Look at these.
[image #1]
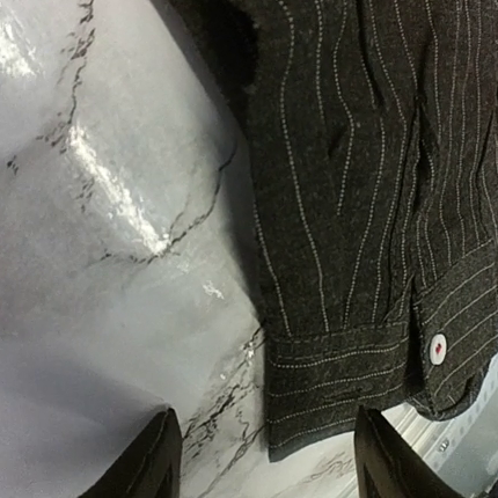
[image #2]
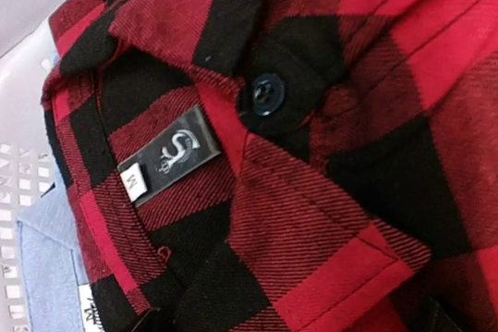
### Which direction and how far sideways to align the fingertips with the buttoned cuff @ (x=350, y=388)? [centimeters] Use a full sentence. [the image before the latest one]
To be in line with the buttoned cuff @ (x=350, y=388), the fingertips should slide 2.6 cm to the right.

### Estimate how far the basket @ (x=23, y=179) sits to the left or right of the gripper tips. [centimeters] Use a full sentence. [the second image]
Measured sideways from the fingers, the position of the basket @ (x=23, y=179) is 27.6 cm to the left.

